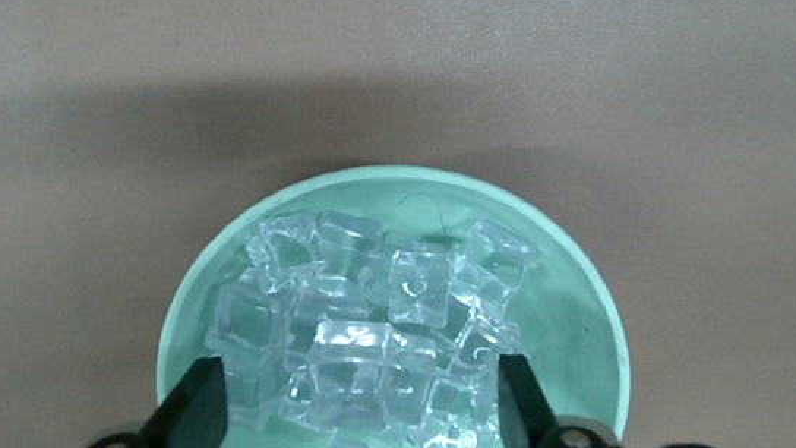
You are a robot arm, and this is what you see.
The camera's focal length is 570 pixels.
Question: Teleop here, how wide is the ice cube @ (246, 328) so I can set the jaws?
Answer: 2.5 centimeters.

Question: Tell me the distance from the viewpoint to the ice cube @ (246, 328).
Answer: 18.6 centimeters.

